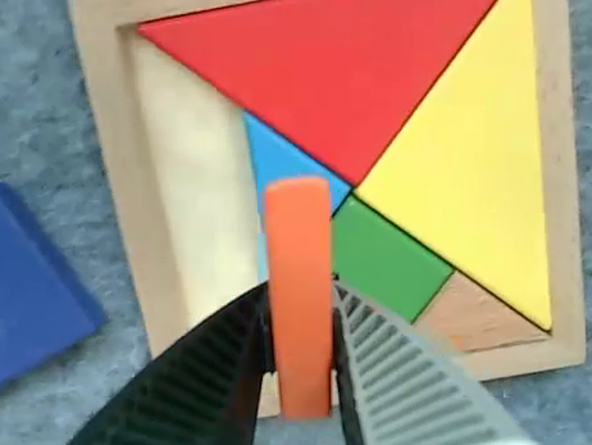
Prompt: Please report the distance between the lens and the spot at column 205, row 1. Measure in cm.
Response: 14.2

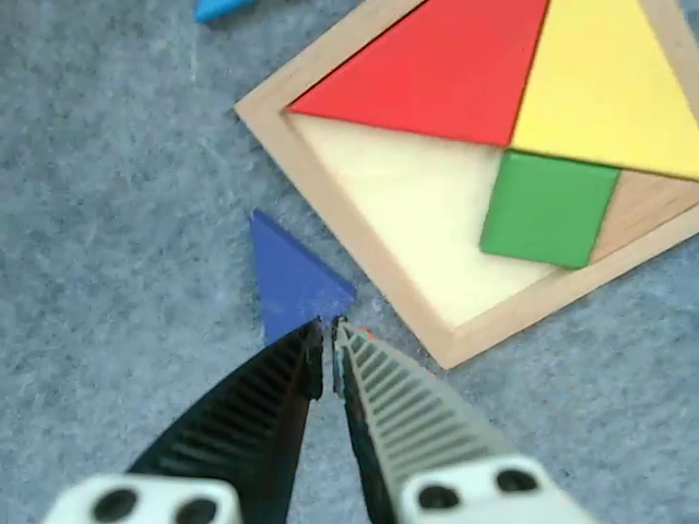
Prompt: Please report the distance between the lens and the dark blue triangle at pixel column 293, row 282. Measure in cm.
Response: 17.3

